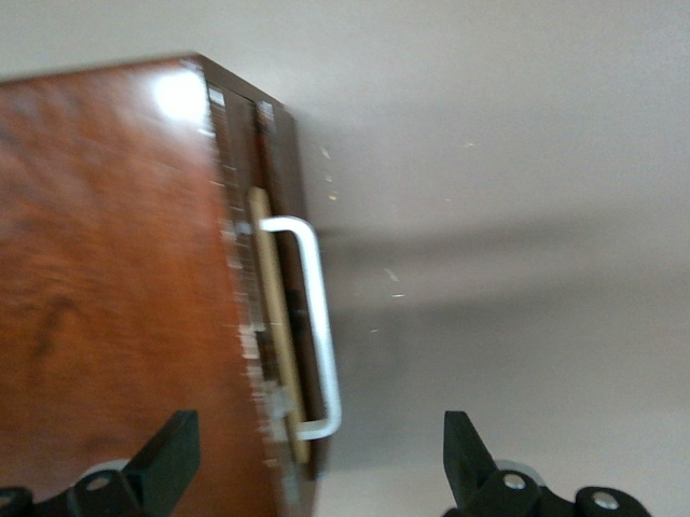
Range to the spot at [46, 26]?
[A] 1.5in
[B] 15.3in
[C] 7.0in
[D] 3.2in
B
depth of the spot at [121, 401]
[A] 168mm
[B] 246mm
B
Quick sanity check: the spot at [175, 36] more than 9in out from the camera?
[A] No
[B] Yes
B
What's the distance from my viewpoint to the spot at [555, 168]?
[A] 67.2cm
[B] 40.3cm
B
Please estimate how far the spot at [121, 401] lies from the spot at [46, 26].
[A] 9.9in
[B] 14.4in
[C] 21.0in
B
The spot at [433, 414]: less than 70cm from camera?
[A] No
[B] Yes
B
